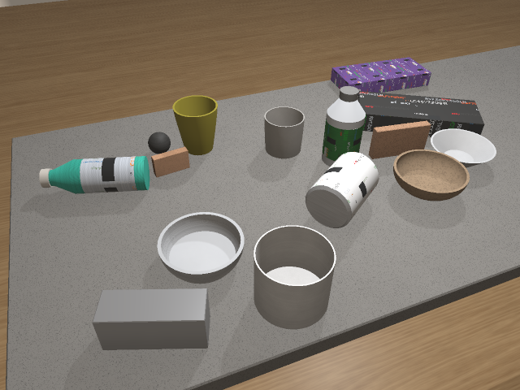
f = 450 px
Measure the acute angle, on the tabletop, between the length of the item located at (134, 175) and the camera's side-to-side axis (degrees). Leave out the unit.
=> 5
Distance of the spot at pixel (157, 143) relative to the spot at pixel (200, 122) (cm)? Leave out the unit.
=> 9.1
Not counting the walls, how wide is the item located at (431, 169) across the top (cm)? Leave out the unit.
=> 10.9
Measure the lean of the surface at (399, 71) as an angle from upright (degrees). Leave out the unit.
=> 90
